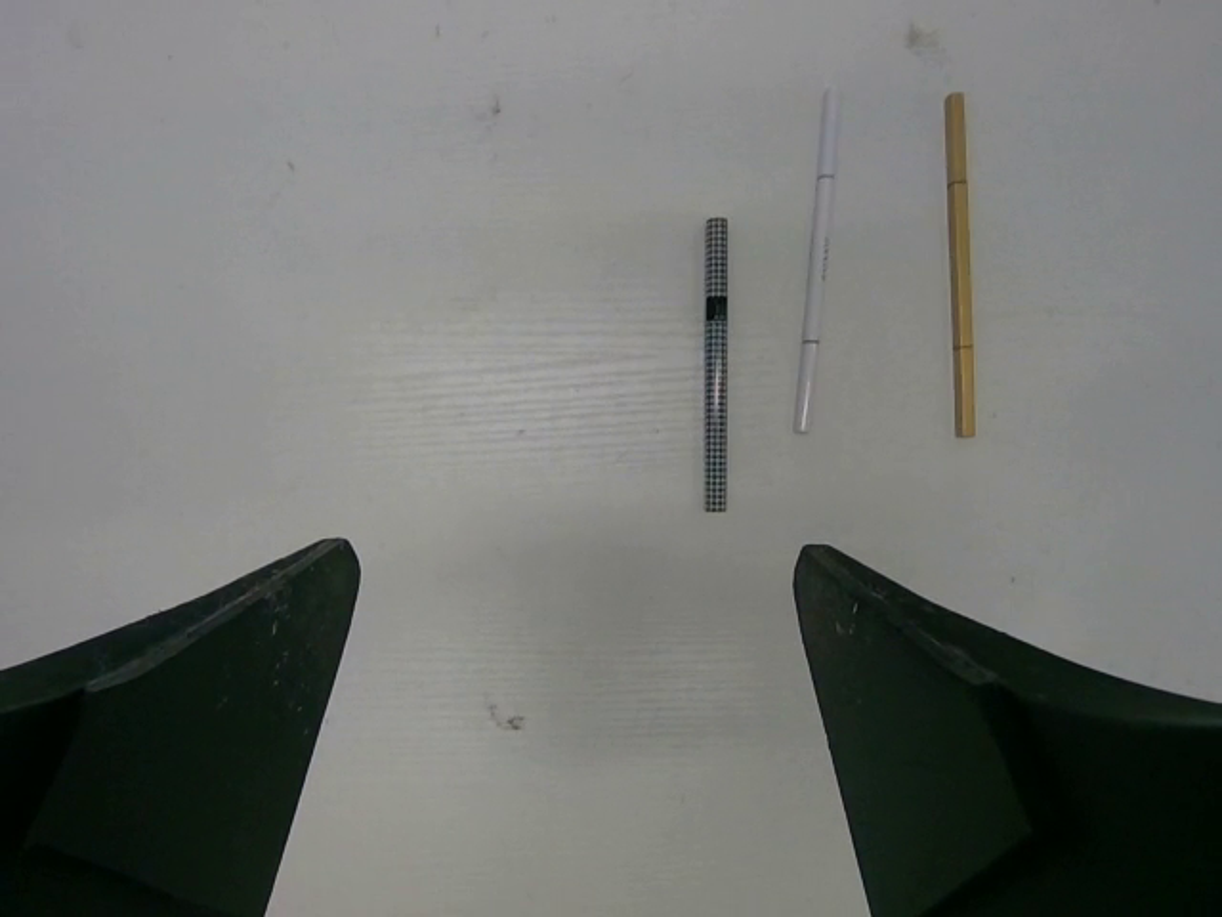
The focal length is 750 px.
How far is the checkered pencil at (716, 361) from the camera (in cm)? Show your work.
Real span ≈ 12.8 cm
Edge pixels: (716, 218), (716, 511)
Apparent span = 511 - 218 = 293 px
Depth = focal length * real span / apparent span = 750 * 12.8 / 293 = 32.8 cm
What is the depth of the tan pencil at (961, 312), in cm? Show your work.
Real span ≈ 15.1 cm
Edge pixels: (954, 94), (966, 436)
Apparent span = sqrt((966 - 954)^2 + (436 - 94)^2) = 342 px
Depth = focal length * real span / apparent span = 750 * 15.1 / 342 = 33.1 cm
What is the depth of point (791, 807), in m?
0.332
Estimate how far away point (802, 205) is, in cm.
33.0
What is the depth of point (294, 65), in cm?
33.0
